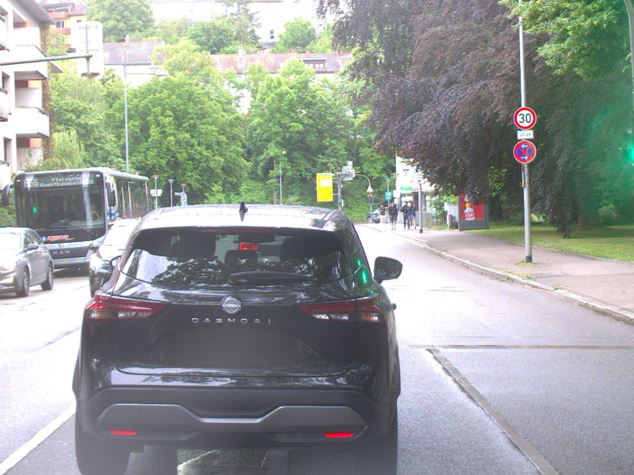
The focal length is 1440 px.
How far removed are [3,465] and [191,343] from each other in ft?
6.74

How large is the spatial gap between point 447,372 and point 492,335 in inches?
166

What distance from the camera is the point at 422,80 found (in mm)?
57256

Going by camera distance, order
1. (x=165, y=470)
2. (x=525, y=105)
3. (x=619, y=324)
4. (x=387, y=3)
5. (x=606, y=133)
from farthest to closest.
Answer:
(x=387, y=3) > (x=606, y=133) > (x=525, y=105) > (x=619, y=324) > (x=165, y=470)

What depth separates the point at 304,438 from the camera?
7395 millimetres

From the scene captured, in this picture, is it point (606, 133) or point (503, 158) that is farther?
point (503, 158)

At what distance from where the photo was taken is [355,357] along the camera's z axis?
745 centimetres

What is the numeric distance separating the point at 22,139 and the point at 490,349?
48.9 meters

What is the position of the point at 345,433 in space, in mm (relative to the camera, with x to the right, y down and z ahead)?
(144, 1001, 7420)

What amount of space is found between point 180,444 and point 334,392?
0.84m

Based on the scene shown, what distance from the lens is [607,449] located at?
9598 mm

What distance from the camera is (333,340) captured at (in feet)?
24.4

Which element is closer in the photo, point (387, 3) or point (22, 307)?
point (22, 307)

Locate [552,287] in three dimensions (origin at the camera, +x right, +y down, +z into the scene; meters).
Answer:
(4.75, 1.00, 29.18)

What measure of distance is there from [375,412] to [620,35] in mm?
25360

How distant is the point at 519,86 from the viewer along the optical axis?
4196cm

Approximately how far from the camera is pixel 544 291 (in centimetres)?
2734

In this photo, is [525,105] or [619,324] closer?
[619,324]

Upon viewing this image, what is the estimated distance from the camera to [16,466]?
348 inches

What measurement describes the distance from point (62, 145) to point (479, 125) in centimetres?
3015

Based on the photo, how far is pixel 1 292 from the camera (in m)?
29.3

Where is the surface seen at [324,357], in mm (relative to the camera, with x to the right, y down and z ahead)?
(40, 618, 7485)

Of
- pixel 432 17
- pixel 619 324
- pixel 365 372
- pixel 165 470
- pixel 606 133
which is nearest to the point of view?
pixel 365 372
